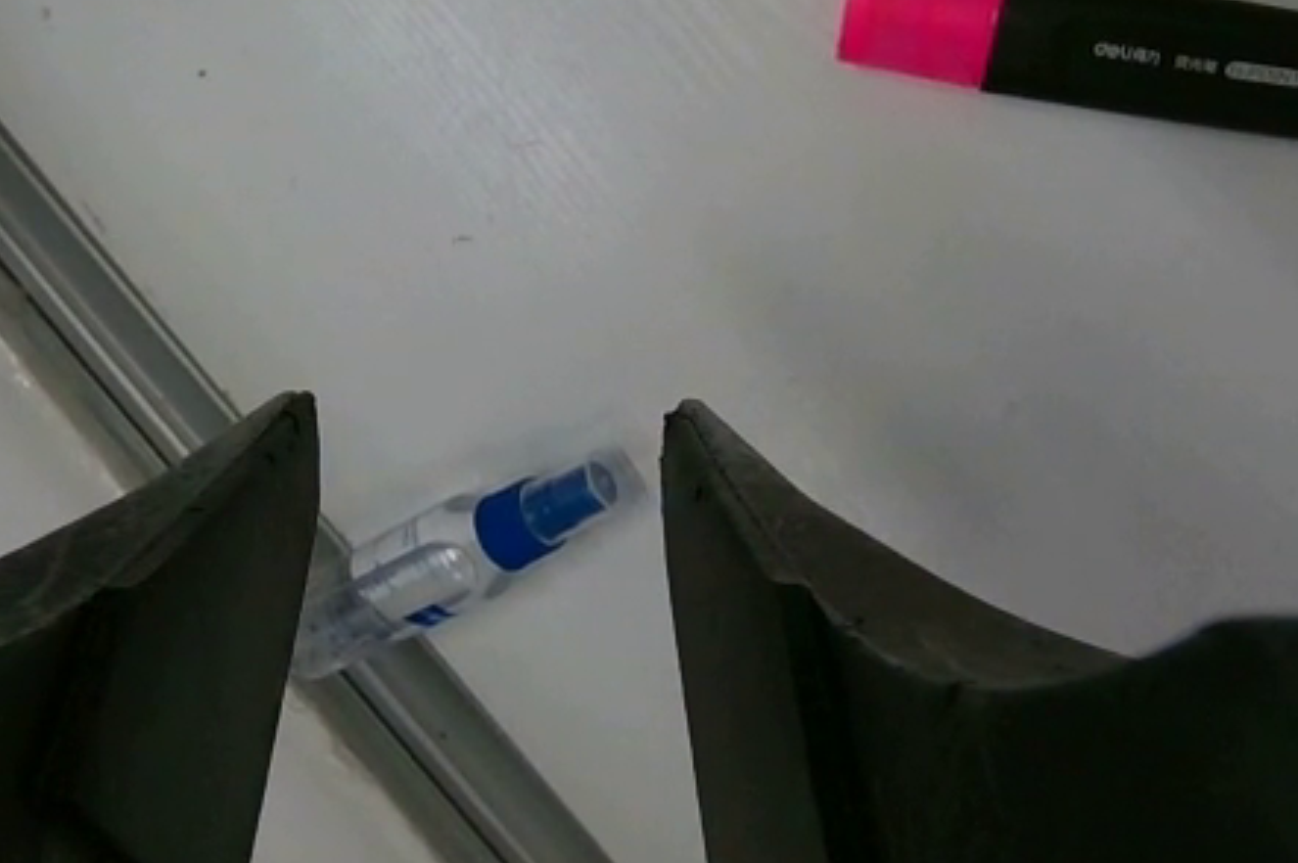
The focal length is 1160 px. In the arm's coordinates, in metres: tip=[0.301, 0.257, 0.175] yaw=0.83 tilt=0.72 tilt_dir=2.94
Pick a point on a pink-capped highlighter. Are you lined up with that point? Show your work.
Pink-capped highlighter: at (1123, 42)
Spot straight below the gripper: (772, 197)
Offset right in the picture ≈ 0.073 m
Offset up in the picture ≈ 0.041 m
Picture right, in the arm's axes = (cos(yaw), sin(yaw)) = (cos(0.83), sin(0.83)) = (0.675, 0.738)
Picture up, in the arm's axes = (-sin(yaw), cos(yaw)) = (-0.738, 0.675)
Move = offset right × picture right + offset up × picture up = 0.073 × (0.675, 0.738) + 0.041 × (-0.738, 0.675) = (0.019, 0.082) m
Target = tip + move = (0.301, 0.257) + (0.019, 0.082) = (0.320, 0.339) m
Distance to move = √(0.019² + 0.082²) = 0.084 m
Lined up (within 0.02 m)? 0.084 ≥ 0.02, so no
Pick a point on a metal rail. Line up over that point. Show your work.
Metal rail: at (7, 162)
Spot straight below the gripper: (772, 197)
Offset right in the picture ≈ -0.269 m
Offset up in the picture ≈ -0.011 m, ignoring height (the point only appears above the landing spot because of the viewpoint)
Picture right, in the arm's axes = (cos(yaw), sin(yaw)) = (cos(0.83), sin(0.83)) = (0.675, 0.738)
Picture up, in the arm's axes = (-sin(yaw), cos(yaw)) = (-0.738, 0.675)
Move = offset right × picture right + offset up × picture up = -0.269 × (0.675, 0.738) + (-0.011) × (-0.738, 0.675) = (-0.173, -0.206) m
Target = tip + move = (0.301, 0.257) + (-0.173, -0.206) = (0.128, 0.051) m
Distance to move = √((-0.173)² + (-0.206)²) = 0.269 m
Lined up before moving (within 0.02 m)? 0.269 ≥ 0.02, so no
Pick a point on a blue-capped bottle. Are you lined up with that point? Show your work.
Blue-capped bottle: at (459, 556)
Spot straight below the gripper: (772, 197)
Offset right in the picture ≈ -0.079 m
Offset up in the picture ≈ -0.106 m
Picture right, in the arm's axes = (cos(yaw), sin(yaw)) = (cos(0.83), sin(0.83)) = (0.675, 0.738)
Picture up, in the arm's axes = (-sin(yaw), cos(yaw)) = (-0.738, 0.675)
Move = offset right × picture right + offset up × picture up = -0.079 × (0.675, 0.738) + (-0.106) × (-0.738, 0.675) = (0.025, -0.130) m
Target = tip + move = (0.301, 0.257) + (0.025, -0.130) = (0.326, 0.127) m
Distance to move = √(0.025² + (-0.130)²) = 0.132 m
Lined up (within 0.02 m)? 0.132 ≥ 0.02, so no
